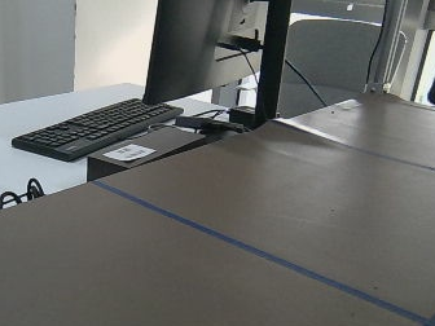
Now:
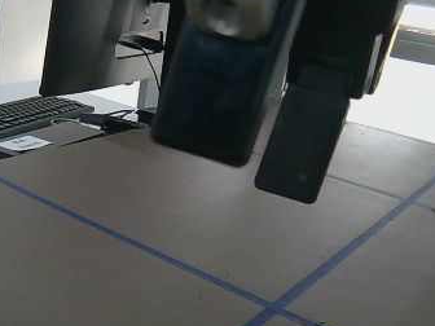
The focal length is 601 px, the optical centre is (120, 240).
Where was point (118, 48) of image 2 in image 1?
[217, 50]
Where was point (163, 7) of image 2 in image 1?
[260, 5]
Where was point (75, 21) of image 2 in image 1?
[178, 27]
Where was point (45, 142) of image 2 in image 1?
[150, 150]
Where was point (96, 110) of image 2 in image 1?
[185, 112]
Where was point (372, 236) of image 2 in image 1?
out of view
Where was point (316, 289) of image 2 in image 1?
out of view
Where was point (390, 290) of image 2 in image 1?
out of view
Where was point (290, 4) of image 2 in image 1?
on the gripper
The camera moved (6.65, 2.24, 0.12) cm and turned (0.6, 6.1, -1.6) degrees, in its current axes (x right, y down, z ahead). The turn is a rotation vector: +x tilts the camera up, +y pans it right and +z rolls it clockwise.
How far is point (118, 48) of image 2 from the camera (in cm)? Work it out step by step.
Match in image 1: (217, 50)
Lens distortion: small
With the camera's turn undone = (217, 50) rotated by (-0.6, -6.1, 1.6) degrees = (157, 61)
Disparity in x = 157 - 118 = 39 px
Pixels from centre = 157 - 120 = 37 px
Depth = (focal length * move right - pixels from centre * move ahead) / disparity = (601 * 6.65 - 37 * 0.12) / 39 = (3996.65 - 4.44) / 39 = 3992.21 / 39 = 102.4 cm
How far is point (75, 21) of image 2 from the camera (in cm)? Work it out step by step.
Match in image 1: (178, 27)
Lens distortion: small
With the camera's turn undone = (178, 27) rotated by (-0.6, -6.1, 1.6) degrees = (120, 36)
Disparity in x = 120 - 75 = 45 px
Pixels from centre = 120 - 120 = 0 px
Depth = (focal length * move right - pixels from centre * move ahead) / disparity = (601 * 6.65 - 0 * 0.12) / 45 = (3996.65 - 0) / 45 = 3996.65 / 45 = 88.8 cm
